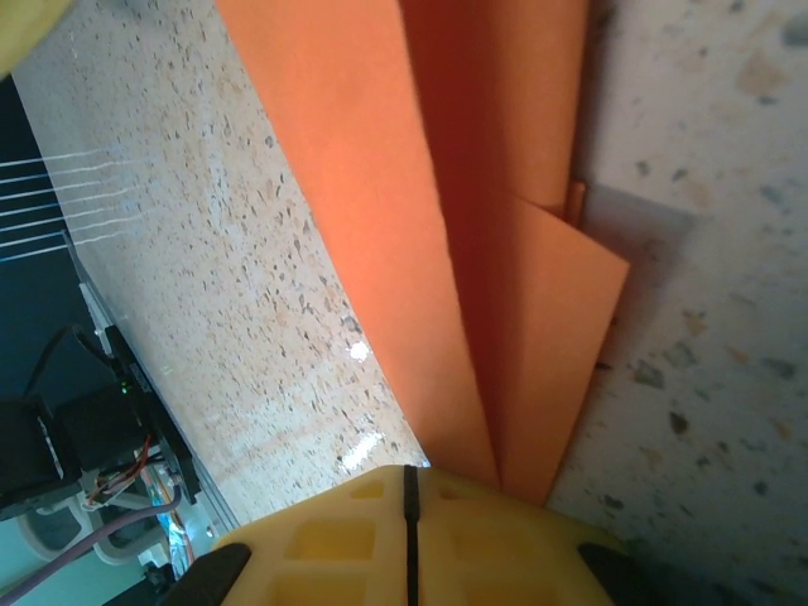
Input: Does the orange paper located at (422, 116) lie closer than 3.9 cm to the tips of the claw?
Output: No
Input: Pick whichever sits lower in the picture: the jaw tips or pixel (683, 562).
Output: Pixel (683, 562)
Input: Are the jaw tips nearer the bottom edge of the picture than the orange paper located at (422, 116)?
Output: Yes
